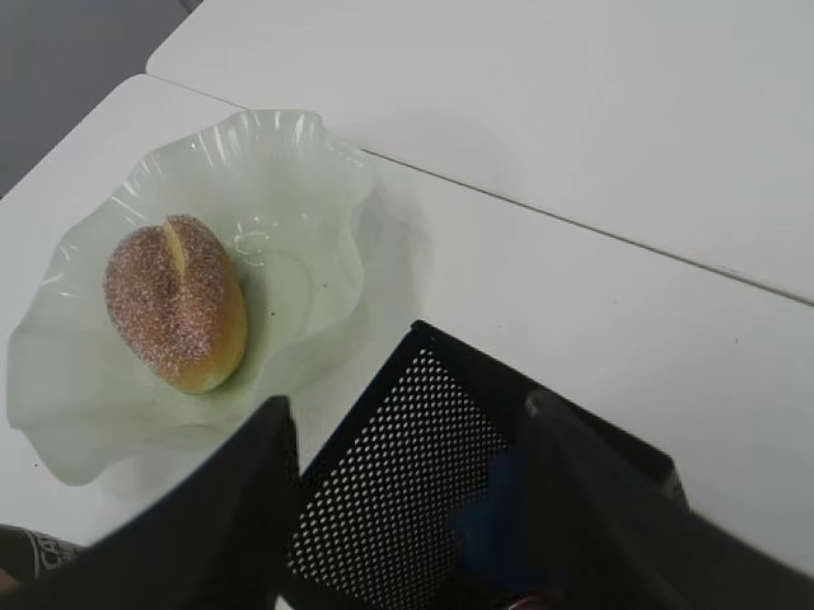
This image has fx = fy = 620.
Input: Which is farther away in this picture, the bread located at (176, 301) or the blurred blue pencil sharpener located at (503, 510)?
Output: bread
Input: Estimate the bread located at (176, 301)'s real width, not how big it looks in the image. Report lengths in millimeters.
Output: 64
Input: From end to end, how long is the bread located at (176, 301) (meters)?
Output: 0.09
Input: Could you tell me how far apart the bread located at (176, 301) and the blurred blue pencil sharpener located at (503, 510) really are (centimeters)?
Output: 19
